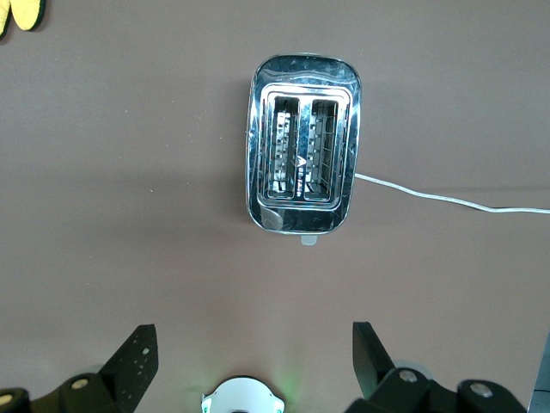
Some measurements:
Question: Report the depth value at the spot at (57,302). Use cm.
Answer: Somewhere near 70.9 cm.

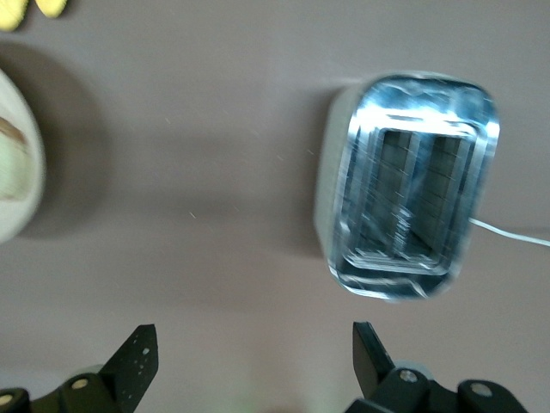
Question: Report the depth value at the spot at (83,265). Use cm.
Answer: Somewhere near 58.1 cm.

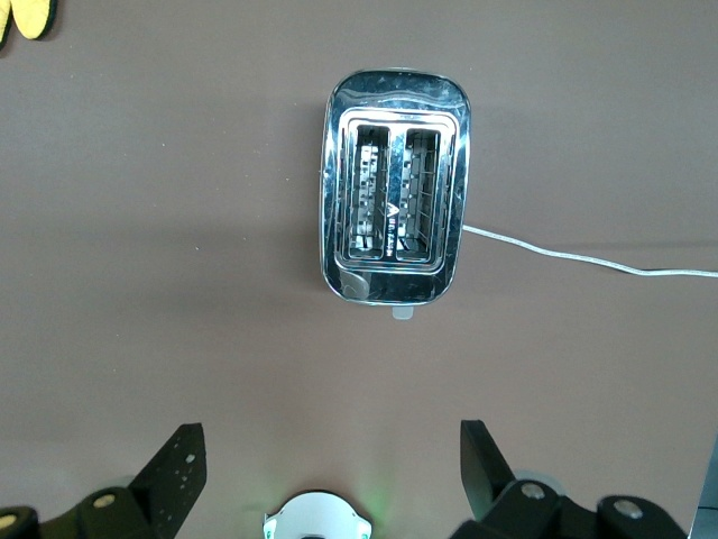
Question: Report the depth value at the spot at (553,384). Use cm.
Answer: Somewhere near 71.2 cm.

